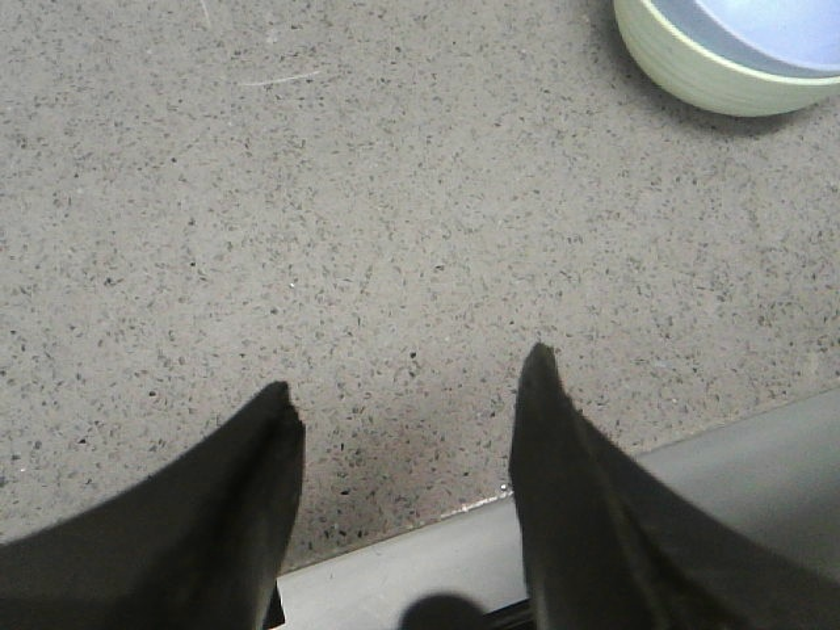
With columns numbered from the left edge, is the column shift that would bring the green bowl at column 704, row 79 to the centre negative or positive?

Negative

Which way should the camera pan to bring the green bowl at column 704, row 79 to the middle of the frame: left or right?

Right

Which side of centre would the blue bowl at column 789, row 38 appear on in a copy of this photo wrongly mirrored left-to-right twice, left or right?

Right

For someone standing behind the camera and looking the same way, is the blue bowl at column 789, row 38 to their left or right?

Right

